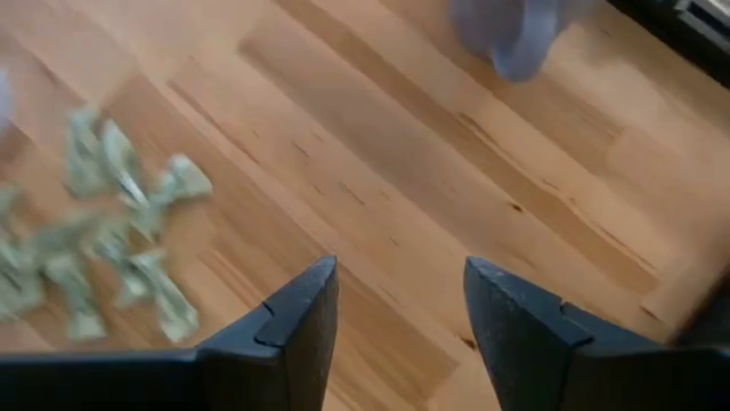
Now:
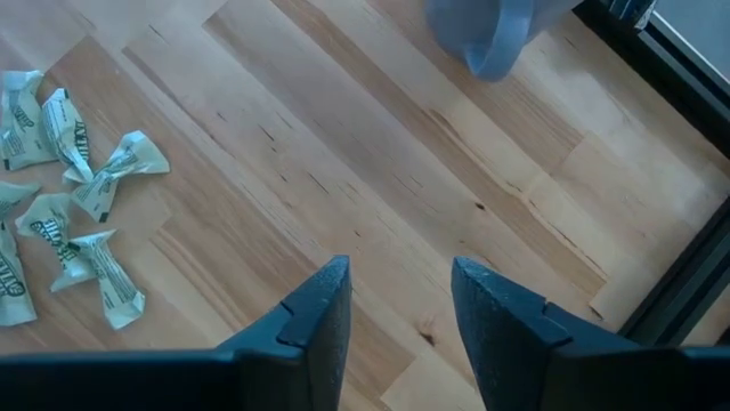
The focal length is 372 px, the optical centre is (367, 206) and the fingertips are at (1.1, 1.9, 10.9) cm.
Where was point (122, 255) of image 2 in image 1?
[175, 272]
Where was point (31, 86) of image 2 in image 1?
[89, 122]
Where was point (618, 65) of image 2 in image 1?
[659, 50]
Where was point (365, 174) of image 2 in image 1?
[397, 181]
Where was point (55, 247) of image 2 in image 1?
[116, 267]
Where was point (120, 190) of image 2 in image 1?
[169, 211]
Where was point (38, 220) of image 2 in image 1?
[101, 244]
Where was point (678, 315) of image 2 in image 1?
out of view
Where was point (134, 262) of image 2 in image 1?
[185, 278]
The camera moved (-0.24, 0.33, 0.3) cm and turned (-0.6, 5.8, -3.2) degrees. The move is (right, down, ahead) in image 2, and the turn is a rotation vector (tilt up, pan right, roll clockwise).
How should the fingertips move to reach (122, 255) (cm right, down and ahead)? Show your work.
Match in image 1: (175, 272)
Lens distortion: small
With the camera's turn undone = (175, 272) rotated by (0.6, -5.8, 3.2) degrees = (121, 259)
Disparity in y = 259 - 255 = 4 px, too small to triangulate
Estimated depth: about 22.2 cm
Right of the camera: about -14.8 cm
Down from the camera: about 3.0 cm
Offset = (right, down, depth) - fingertips = (-14.8, 3.0, 22.2) - (1.1, 1.9, 10.9) = (-15.9, 1.1, 11.3) cm
Between the fingers? no
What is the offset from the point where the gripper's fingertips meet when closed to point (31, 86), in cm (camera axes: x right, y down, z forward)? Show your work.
Match in image 1: (89, 122)
Lens distortion: small
With the camera's turn undone = (89, 122) rotated by (0.6, -5.8, 3.2) degrees = (30, 92)
Disparity in y = 92 - 86 = 6 px, too small to triangulate
Estimated depth: about 21.7 cm
Right of the camera: about -19.9 cm
Down from the camera: about -7.1 cm
Offset = (right, down, depth) - fingertips = (-19.9, -7.1, 21.7) - (1.1, 1.9, 10.9) = (-21.0, -9.0, 10.8) cm
Between the fingers? no
